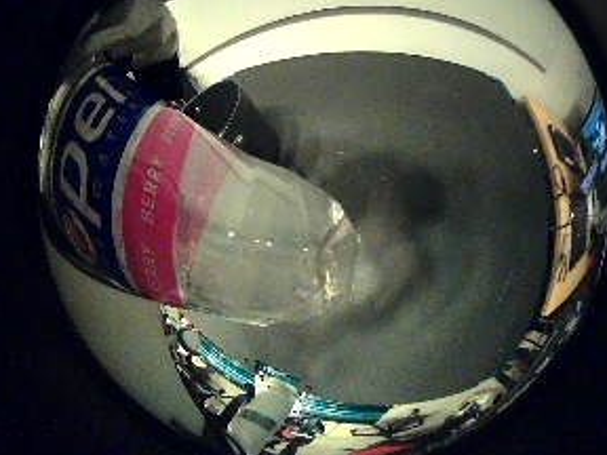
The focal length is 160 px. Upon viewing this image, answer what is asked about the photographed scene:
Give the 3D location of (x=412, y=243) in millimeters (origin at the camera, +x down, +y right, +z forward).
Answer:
(33, 161, 214)

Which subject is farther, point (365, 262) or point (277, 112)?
point (277, 112)

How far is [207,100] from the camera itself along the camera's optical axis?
0.249 metres

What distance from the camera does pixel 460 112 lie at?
17.1 cm

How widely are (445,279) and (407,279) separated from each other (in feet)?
0.209

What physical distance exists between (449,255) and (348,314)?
0.590ft

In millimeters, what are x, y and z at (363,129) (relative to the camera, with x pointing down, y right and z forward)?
(-182, 113, 249)

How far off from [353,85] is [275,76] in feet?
0.921

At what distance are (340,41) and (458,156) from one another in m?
0.474

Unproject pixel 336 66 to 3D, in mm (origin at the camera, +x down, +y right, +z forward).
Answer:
(-433, 79, 284)

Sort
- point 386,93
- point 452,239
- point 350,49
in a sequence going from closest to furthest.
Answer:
point 452,239, point 386,93, point 350,49

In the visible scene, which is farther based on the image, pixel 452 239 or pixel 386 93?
pixel 386 93

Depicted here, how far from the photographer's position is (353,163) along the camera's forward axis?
254 millimetres

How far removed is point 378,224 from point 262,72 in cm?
62.5

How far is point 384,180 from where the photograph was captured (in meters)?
0.233

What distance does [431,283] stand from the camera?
198 mm

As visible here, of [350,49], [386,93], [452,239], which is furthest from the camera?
[350,49]

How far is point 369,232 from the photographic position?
0.782ft

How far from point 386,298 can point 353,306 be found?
0.052 m

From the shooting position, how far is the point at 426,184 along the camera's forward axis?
0.207m

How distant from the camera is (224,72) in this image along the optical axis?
1.508ft

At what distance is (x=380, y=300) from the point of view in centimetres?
22.5

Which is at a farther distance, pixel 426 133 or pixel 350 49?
pixel 350 49
